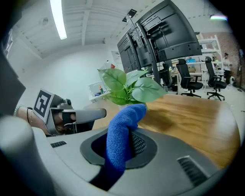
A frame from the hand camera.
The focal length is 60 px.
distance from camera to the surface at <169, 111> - 19 cm.
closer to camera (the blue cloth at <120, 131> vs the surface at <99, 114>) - The blue cloth at <120, 131>.
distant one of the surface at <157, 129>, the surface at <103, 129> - The surface at <157, 129>.
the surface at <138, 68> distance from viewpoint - 64 cm.
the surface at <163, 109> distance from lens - 22 cm.
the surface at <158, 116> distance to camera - 20 cm.
